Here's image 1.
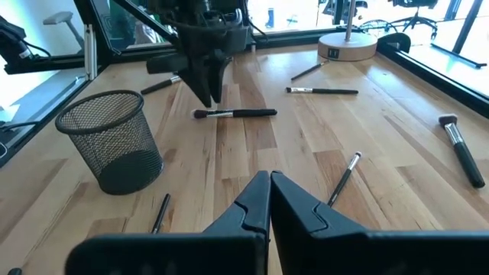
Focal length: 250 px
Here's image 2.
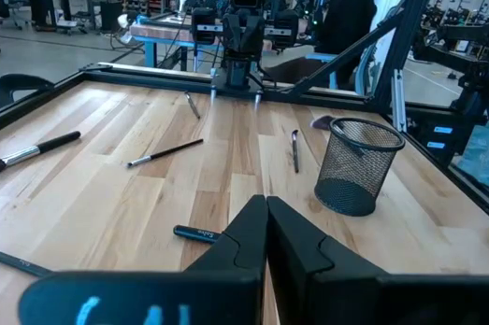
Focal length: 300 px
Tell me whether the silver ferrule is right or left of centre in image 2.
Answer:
left
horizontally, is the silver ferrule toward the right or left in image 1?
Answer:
right
